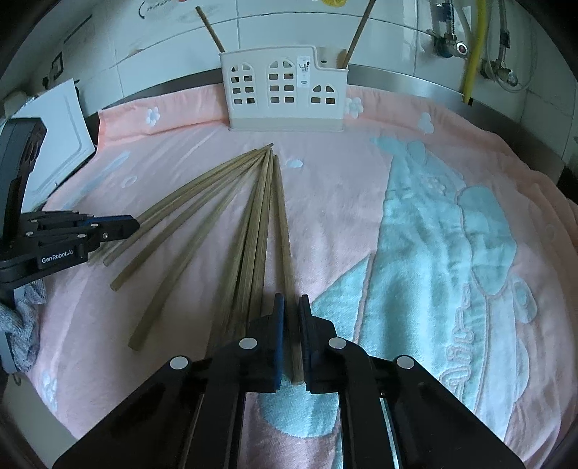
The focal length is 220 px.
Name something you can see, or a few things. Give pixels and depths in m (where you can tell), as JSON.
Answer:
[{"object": "pink towel", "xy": [343, 201], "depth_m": 0.193}, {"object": "yellow pipe", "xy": [477, 47]}, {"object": "cream plastic utensil holder", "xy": [287, 92], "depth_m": 0.272}]

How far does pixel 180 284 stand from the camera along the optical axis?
0.140 metres

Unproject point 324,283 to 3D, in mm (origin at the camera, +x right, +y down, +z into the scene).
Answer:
(23, 24, 139)

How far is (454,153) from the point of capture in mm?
282

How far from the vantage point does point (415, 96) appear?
286 millimetres

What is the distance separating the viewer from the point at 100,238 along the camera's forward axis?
0.443 ft

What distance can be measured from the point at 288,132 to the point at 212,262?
0.834ft

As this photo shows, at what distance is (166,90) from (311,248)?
1.534 feet

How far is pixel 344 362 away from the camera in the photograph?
6.4 cm

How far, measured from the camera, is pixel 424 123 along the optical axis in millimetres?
313

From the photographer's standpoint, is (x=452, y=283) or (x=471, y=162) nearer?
(x=452, y=283)

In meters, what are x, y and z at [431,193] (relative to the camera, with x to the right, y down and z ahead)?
(0.157, -0.057, 0.203)

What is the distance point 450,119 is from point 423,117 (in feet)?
0.191

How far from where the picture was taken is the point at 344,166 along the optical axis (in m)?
0.238

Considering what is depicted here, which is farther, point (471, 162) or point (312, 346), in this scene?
point (471, 162)

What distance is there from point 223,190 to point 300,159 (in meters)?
0.100

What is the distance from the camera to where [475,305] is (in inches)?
4.61

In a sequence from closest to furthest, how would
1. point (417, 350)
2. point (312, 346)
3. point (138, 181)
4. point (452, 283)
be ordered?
point (312, 346)
point (417, 350)
point (452, 283)
point (138, 181)
